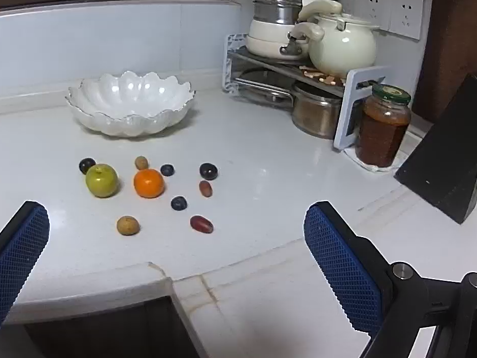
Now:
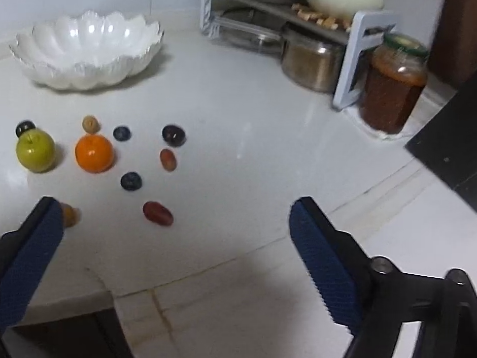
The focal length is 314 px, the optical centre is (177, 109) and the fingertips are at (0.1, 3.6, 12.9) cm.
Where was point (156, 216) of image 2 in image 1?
[200, 226]
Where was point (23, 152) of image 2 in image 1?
[92, 180]
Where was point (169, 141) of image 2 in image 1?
[205, 176]
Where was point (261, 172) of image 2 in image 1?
[278, 197]
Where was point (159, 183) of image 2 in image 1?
[200, 205]
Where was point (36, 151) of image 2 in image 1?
[104, 180]
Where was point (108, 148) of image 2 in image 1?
[161, 179]
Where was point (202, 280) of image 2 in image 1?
[238, 268]
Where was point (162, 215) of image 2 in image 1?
[205, 226]
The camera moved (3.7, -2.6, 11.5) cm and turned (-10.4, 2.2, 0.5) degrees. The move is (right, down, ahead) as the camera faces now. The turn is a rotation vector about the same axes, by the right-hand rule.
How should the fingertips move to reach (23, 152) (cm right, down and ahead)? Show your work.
Match in image 1: (92, 180)
Lens distortion: too large to triangulate
Depth by eye: about 32.3 cm
Right of the camera: about -17.4 cm
Down from the camera: about 4.8 cm
Offset = (right, down, depth) - fingertips = (-17.4, 4.8, 32.3) - (0.1, 3.6, 12.9) = (-17.5, 1.2, 19.4) cm
Between the fingers? no
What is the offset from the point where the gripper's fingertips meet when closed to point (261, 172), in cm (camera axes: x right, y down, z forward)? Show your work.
Match in image 1: (278, 197)
Lens distortion: too large to triangulate
Depth by eye: about 36.0 cm
Right of the camera: about 10.0 cm
Down from the camera: about 7.6 cm
Offset = (right, down, depth) - fingertips = (10.0, 7.6, 36.0) - (0.1, 3.6, 12.9) = (9.9, 4.0, 23.1) cm
Between the fingers? no
